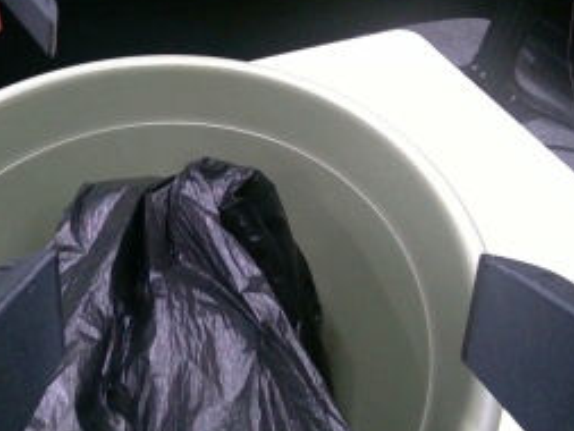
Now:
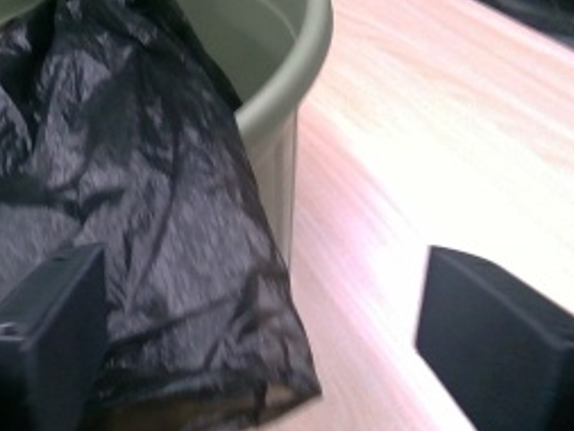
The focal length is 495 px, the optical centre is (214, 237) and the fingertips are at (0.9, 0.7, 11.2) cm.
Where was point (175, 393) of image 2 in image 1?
out of view
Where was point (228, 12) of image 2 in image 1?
[322, 193]
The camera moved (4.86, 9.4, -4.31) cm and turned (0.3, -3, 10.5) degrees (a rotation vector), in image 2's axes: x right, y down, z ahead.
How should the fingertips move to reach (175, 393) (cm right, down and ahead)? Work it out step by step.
Same point in image 1: out of view, so can't triangulate
Depth by eye ≈ 10.9 cm
Right of the camera = (x - centre x) · depth / focal length = (175 - 214) · 10.9 / 495 = -0.9 cm
Down from the camera = (y - centre y) · depth / focal length = (393 - 237) · 10.9 / 495 = 3.4 cm
Offset = (right, down, depth) - fingertips = (-0.9, 3.4, 10.9) - (0.9, 0.7, 11.2) = (-1.8, 2.7, -0.3) cm
Between the fingers? no
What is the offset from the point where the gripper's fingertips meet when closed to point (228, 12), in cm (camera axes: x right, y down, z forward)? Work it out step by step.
Same point in image 1: (322, 193)
Lens distortion: small
Corrected for the turn = (322, 193) rotated by (-0.3, 3, -10.5) degrees = (340, 174)
Disparity in y = 174 - 12 = 162 px
Pixels from centre = 174 - 237 = -63 px
Depth = (focal length · move down - pixels from centre · move ahead) / disparity = (495 · 9.4 - (-63) · (-4.31)) / 162 = (4653 - 271.53) / 162 = 4381.47 / 162 = 27.0 cm
Right of the camera = (x - centre x) · depth / focal length = (228 - 214) · 27.0 / 495 = 0.8 cm
Down from the camera = (y - centre y) · depth / focal length = (12 - 237) · 27.0 / 495 = -12.3 cm
Offset = (right, down, depth) - fingertips = (0.8, -12.3, 27.0) - (0.9, 0.7, 11.2) = (-0.1, -13.0, 15.8) cm
Between the fingers? no
